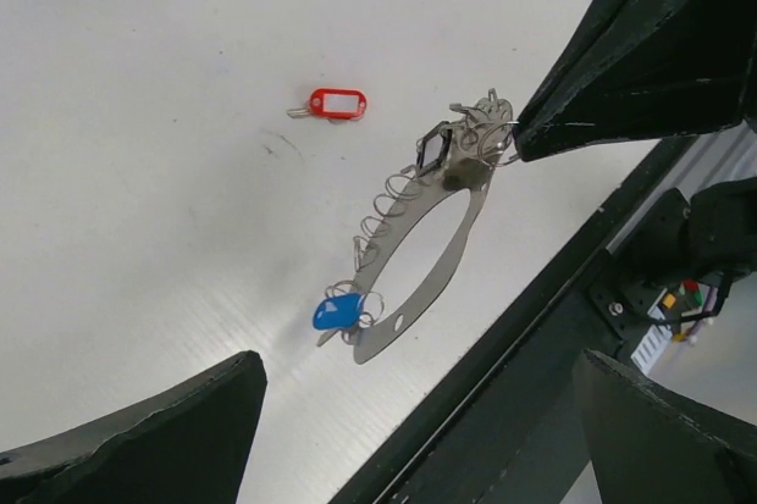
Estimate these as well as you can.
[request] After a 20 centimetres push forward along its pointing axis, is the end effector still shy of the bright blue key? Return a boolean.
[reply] False
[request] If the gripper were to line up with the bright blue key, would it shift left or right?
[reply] Left
